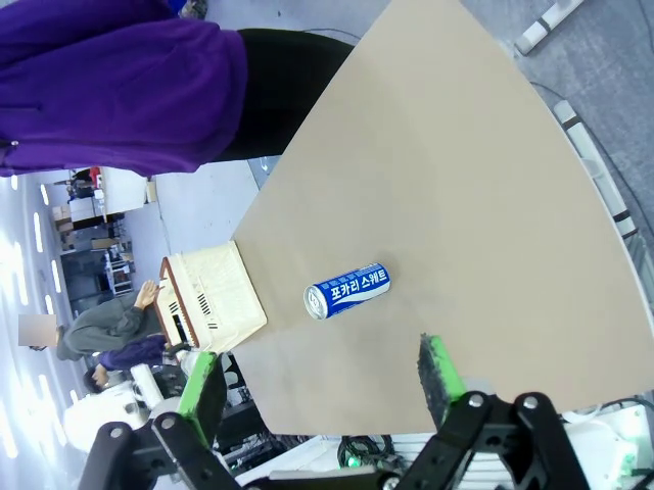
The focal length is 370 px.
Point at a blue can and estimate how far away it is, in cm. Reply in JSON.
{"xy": [347, 291], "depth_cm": 52.1}
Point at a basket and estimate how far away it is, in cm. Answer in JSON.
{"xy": [209, 296], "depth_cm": 90.4}
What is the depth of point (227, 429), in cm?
299.4
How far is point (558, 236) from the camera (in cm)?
35.3
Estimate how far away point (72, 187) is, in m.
5.286
